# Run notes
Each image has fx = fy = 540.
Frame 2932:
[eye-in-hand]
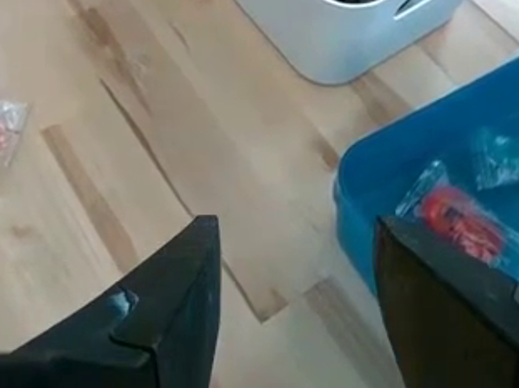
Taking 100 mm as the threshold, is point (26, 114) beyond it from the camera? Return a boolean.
True
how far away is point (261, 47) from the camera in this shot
Around 328 mm
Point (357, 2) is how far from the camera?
Around 315 mm
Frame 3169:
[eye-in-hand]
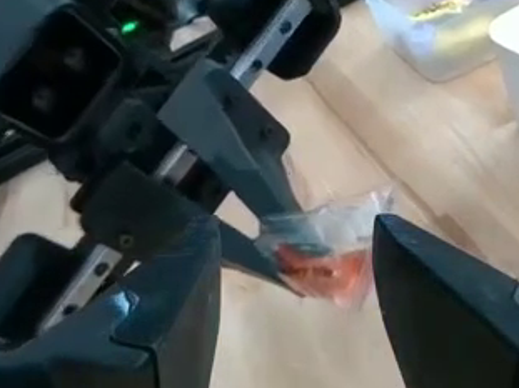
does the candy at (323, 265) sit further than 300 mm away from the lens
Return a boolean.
False
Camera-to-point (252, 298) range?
Around 365 mm
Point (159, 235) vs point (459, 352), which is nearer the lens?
Point (459, 352)
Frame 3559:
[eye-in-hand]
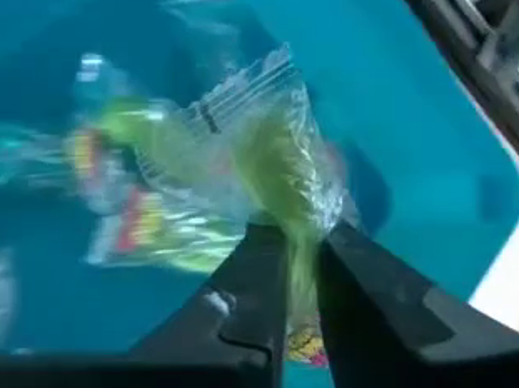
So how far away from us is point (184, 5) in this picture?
Around 223 mm
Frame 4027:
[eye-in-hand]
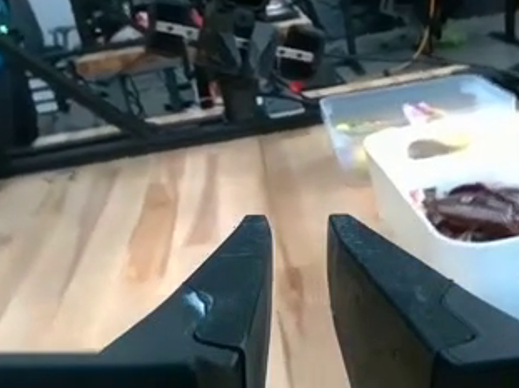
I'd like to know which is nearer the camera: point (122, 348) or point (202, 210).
Point (122, 348)
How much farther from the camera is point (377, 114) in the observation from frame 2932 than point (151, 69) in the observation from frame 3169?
105 mm
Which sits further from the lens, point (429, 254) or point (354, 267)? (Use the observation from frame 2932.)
Point (354, 267)
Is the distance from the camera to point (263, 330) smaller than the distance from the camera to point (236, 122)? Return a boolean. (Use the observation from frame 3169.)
False
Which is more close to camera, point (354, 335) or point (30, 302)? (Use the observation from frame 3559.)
Point (354, 335)
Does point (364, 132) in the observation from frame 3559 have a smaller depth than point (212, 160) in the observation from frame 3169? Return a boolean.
False
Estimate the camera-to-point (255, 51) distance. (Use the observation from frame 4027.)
Around 537 mm
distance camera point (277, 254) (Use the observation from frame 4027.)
Around 467 mm
